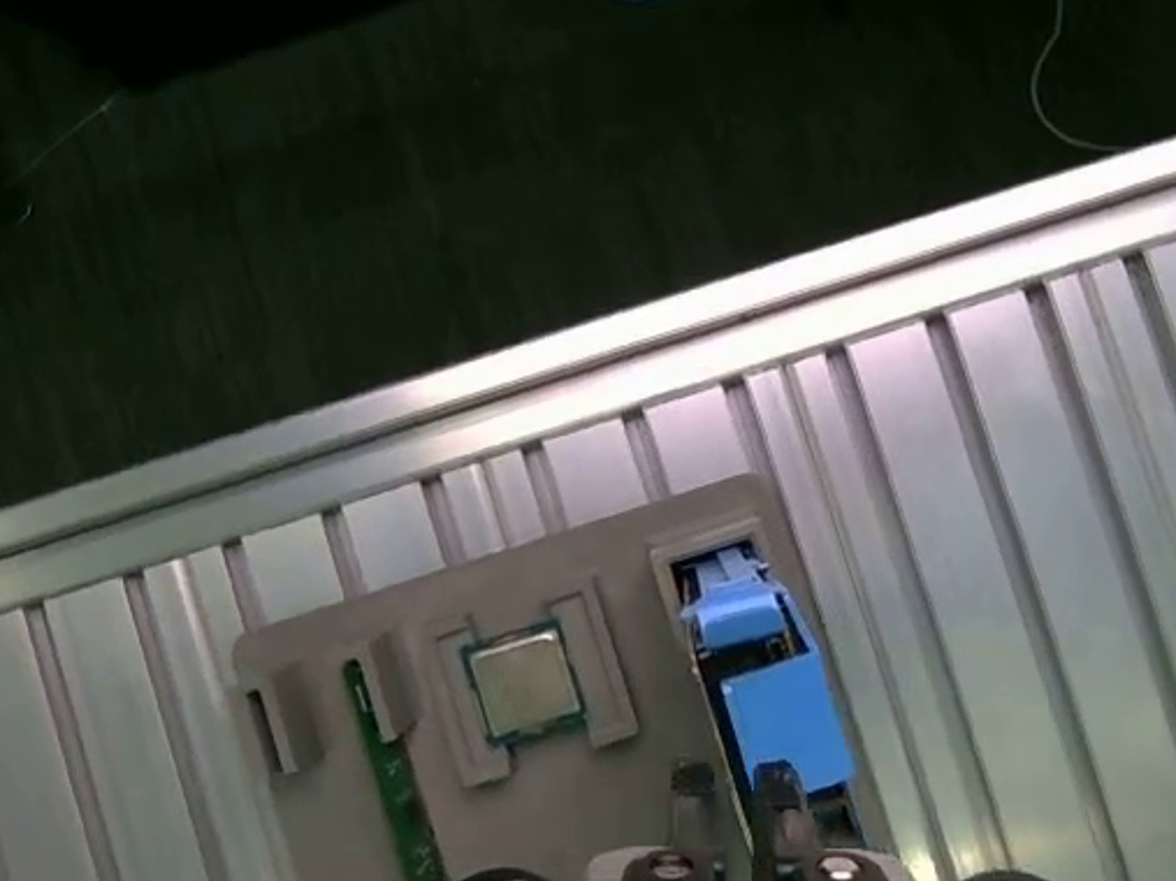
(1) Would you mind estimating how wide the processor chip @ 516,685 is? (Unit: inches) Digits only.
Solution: 1.3
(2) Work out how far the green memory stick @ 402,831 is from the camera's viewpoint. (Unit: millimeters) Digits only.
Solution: 307
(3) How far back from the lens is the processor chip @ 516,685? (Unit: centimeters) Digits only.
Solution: 31.7
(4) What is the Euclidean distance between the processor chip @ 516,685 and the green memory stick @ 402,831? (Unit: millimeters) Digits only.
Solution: 60
